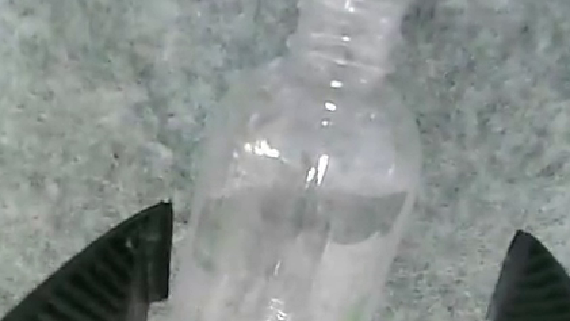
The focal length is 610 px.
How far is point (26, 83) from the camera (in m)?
0.139
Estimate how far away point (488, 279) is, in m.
0.161
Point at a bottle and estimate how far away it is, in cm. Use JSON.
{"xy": [310, 178], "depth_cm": 13.4}
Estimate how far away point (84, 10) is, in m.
0.132
